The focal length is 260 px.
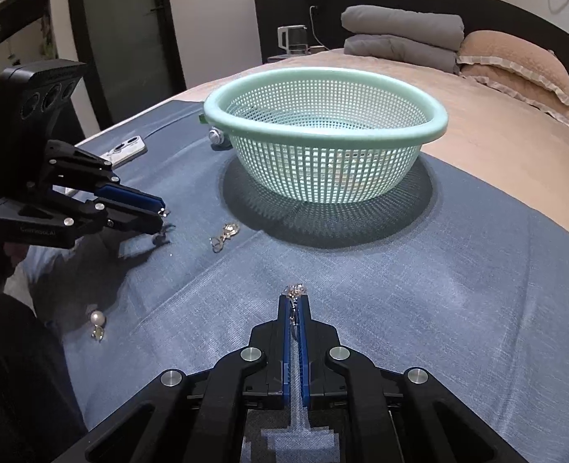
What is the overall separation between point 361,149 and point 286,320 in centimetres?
9.4

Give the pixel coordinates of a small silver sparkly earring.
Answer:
(293, 290)

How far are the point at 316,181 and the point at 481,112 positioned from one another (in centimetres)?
52.5

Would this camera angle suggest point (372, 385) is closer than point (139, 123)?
Yes

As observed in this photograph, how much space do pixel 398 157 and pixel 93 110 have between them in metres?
1.746

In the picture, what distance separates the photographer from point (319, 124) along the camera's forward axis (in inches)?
11.55

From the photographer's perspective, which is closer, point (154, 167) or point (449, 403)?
point (449, 403)

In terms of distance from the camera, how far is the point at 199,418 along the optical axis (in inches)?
1.96

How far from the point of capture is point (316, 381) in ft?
0.225

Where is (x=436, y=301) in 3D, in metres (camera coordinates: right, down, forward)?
(0.093, 0.042, 0.133)

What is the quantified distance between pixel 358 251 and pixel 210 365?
118 millimetres

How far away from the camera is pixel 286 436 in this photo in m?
0.091

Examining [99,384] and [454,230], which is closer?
[99,384]

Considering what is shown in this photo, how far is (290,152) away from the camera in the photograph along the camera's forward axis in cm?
14.6

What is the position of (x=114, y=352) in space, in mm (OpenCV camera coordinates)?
(-112, 78, 127)

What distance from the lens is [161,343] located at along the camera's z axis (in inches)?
5.11

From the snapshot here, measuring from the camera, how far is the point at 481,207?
0.184 m

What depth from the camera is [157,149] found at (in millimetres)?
338

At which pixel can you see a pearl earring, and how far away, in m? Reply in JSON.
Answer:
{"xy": [97, 321], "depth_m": 0.140}
